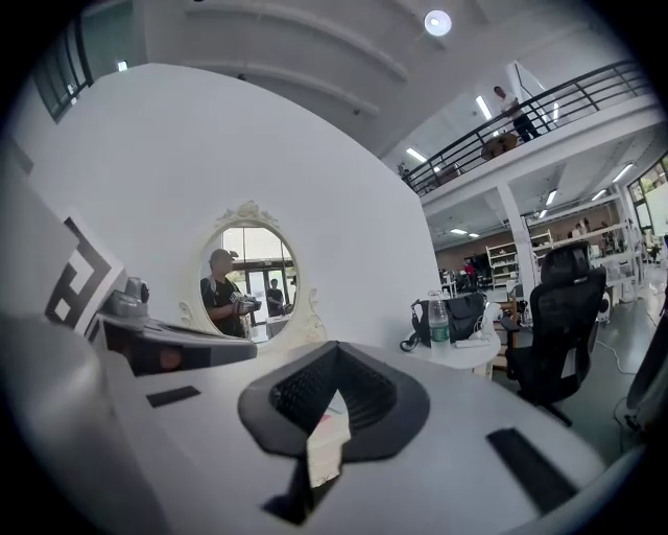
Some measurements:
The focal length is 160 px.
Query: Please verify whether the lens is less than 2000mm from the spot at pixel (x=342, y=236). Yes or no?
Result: Yes
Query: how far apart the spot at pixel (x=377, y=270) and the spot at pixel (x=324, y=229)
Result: Approx. 437mm
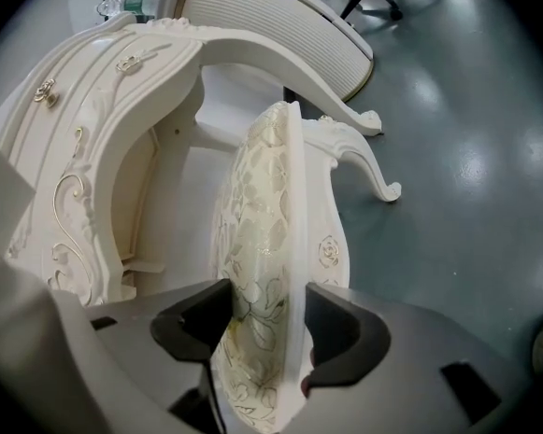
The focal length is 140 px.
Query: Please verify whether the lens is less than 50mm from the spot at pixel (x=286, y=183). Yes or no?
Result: No
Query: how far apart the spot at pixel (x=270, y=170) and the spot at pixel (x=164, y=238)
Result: Approx. 405mm
